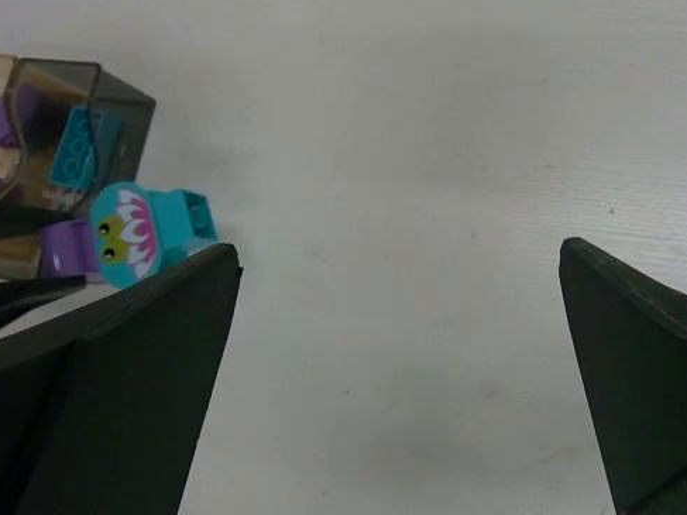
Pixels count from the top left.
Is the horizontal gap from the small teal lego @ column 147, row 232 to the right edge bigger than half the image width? yes
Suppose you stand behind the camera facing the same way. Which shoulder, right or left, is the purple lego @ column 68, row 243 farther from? right
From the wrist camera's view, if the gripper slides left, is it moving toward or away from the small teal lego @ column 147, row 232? toward
